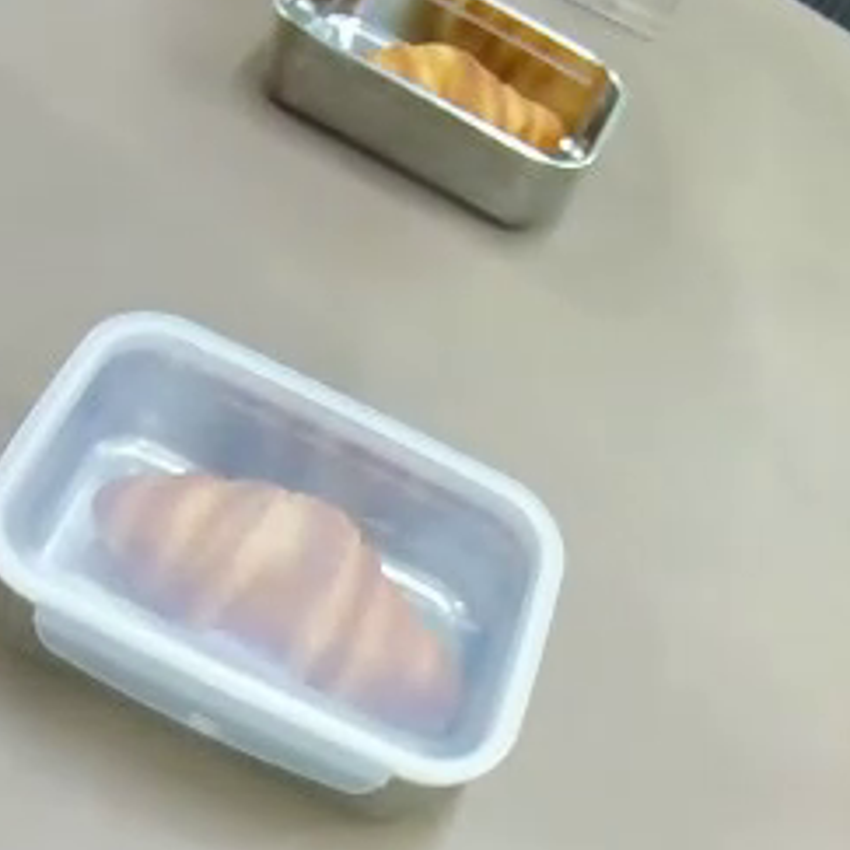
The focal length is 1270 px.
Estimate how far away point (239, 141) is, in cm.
62.6
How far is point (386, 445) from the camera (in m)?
0.462
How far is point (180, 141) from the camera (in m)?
0.613
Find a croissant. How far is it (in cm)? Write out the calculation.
Position in the image: (264, 578)
Edge pixels: (108, 486), (461, 672)
Size in the image = sqrt((461 - 108)^2 + (672 - 486)^2) = 399 px
True size: about 14.9 cm
Distance from the camera = focal length * true size / size in the image = 1270 * 14.9 / 399 = 47.4 cm
